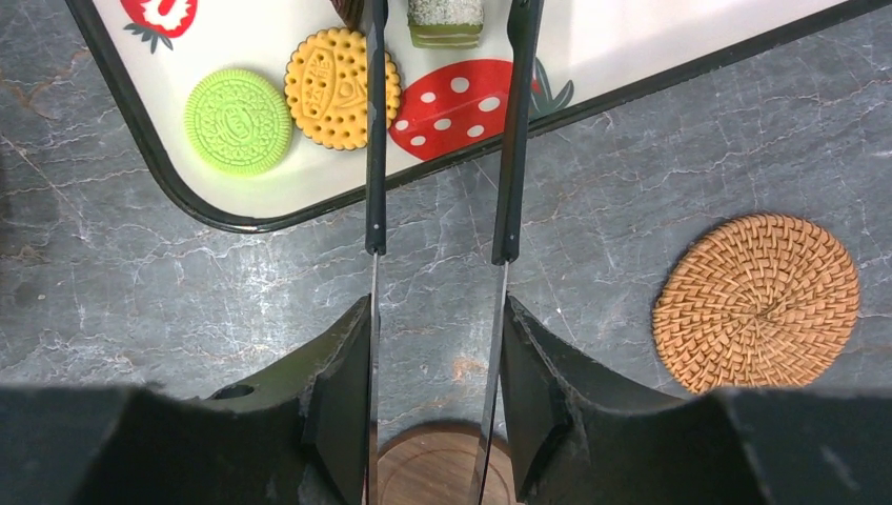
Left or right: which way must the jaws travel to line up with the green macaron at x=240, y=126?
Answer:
left
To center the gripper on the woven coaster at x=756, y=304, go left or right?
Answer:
right
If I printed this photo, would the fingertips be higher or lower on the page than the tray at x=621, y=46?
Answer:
lower
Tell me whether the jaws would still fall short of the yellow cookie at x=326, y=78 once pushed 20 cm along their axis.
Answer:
no
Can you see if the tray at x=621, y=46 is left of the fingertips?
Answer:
no
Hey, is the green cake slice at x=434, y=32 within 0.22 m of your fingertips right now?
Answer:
yes
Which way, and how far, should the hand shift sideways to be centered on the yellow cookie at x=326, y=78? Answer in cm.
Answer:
4.8 cm left
